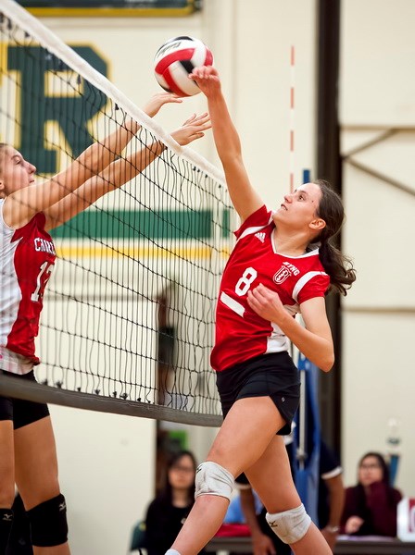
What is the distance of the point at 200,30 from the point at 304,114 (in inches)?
58.1

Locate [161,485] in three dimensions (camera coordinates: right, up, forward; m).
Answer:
(-0.45, -2.05, 19.04)

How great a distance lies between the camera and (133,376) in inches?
604

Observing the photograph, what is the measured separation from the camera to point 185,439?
829 inches

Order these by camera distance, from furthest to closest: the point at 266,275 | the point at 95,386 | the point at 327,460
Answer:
the point at 95,386, the point at 327,460, the point at 266,275

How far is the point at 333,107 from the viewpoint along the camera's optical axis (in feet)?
68.2

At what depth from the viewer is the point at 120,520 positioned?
19.9 metres

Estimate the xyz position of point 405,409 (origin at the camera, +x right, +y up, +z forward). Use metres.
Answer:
(2.11, -1.41, 20.63)

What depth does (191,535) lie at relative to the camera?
7.85m

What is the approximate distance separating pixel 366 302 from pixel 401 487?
2.03 m

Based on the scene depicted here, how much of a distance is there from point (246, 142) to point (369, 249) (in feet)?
5.82

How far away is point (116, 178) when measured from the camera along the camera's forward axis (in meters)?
9.61

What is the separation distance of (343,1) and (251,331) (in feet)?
41.2

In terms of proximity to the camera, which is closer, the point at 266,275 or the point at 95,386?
the point at 266,275

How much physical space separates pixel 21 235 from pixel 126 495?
11.4m

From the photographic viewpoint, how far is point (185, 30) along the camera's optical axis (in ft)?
69.1

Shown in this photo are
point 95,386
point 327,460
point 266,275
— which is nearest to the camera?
point 266,275

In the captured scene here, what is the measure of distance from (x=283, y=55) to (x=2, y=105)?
3.13 metres

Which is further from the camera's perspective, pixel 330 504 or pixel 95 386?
pixel 95 386

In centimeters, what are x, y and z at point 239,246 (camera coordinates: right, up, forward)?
(15, 15, 921)

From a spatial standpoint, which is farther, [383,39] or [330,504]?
[383,39]

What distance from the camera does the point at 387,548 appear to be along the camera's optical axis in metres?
15.1

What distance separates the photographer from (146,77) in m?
21.0
